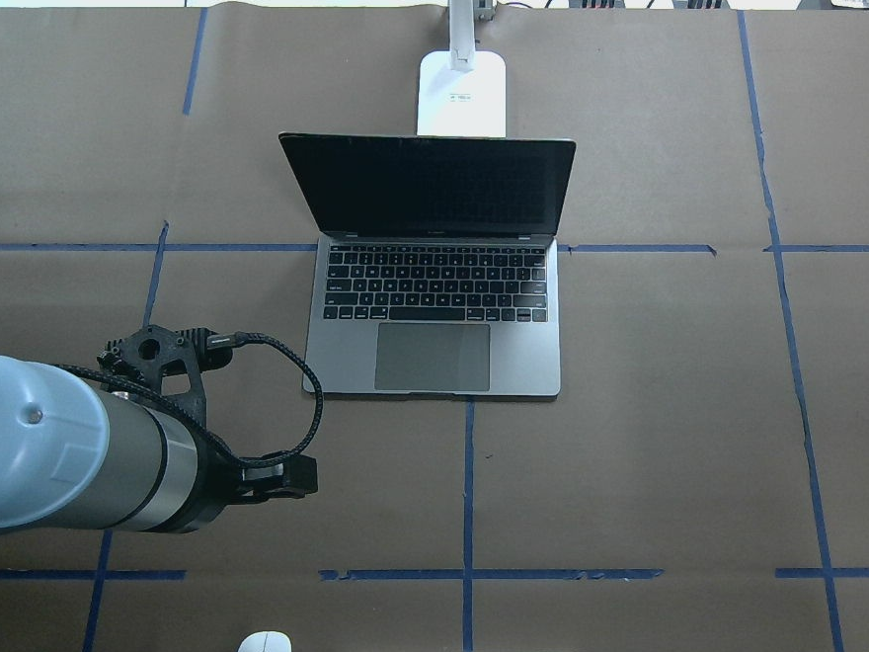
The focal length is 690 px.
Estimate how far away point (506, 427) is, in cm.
81.6
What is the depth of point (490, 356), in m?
0.84
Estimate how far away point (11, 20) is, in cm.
102.3
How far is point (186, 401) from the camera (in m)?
0.46
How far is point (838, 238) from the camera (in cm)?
90.3
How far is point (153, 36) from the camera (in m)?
1.02
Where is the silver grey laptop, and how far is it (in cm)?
(436, 268), 87.7 cm
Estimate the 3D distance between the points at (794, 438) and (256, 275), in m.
0.69
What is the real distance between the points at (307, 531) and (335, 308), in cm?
26.6
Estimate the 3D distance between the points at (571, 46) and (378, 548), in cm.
74.8
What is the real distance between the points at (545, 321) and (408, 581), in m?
0.34
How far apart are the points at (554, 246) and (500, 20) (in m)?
0.38
